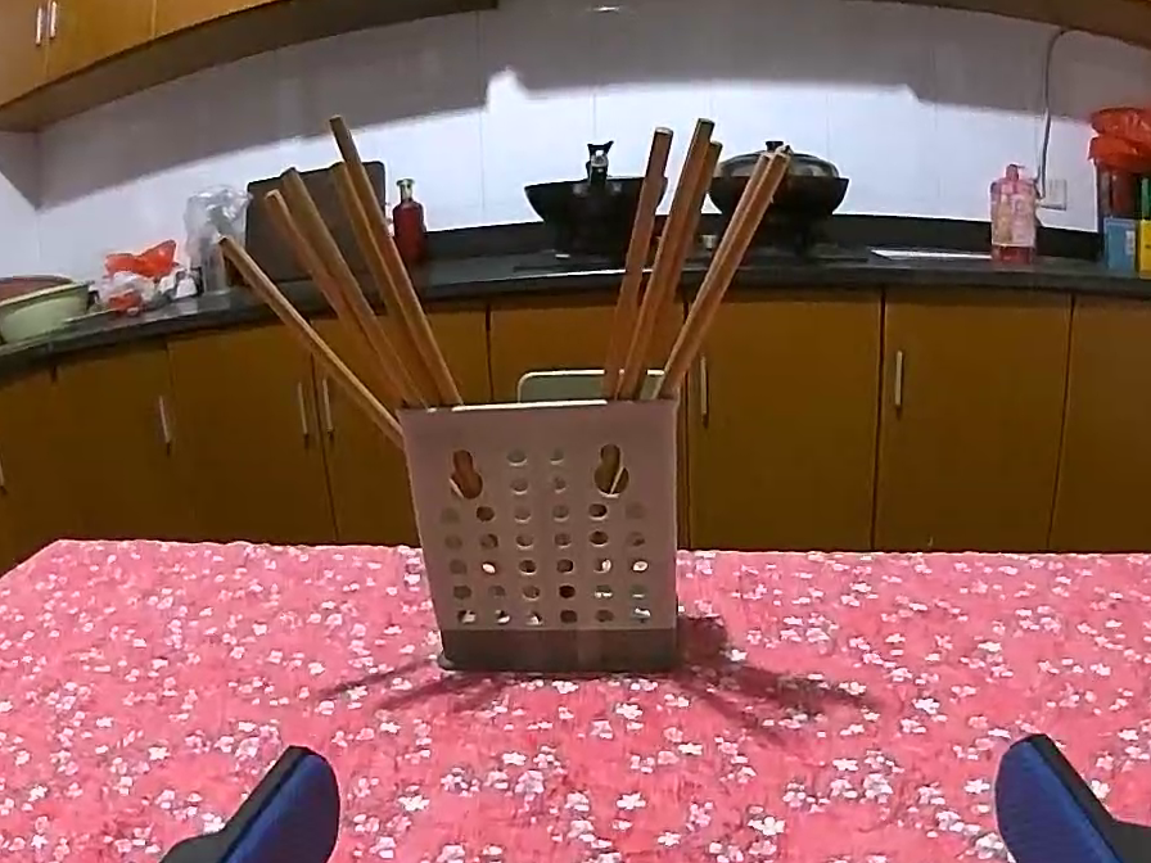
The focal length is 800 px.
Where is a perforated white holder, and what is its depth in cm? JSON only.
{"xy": [545, 513], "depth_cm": 37.1}
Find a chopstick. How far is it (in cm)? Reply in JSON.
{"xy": [631, 298], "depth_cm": 31.6}
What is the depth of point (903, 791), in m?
0.30
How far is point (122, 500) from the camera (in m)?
1.57
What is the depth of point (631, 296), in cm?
31.5
